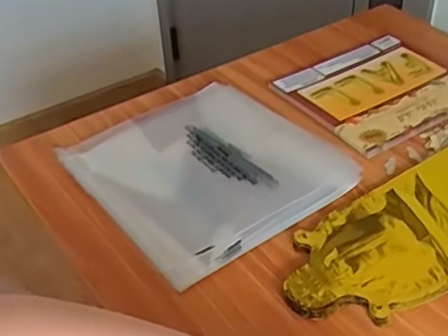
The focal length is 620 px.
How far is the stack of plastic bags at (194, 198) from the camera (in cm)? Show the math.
Edges: (55, 150), (360, 179)
Physical size ≈ 28.9 cm
Size in pixels = sqrt((360 - 55)^2 + (179 - 150)^2) = 306 px
Depth = focal length * physical size / size in pixels = 620 * 28.9 / 306 = 58.6 cm
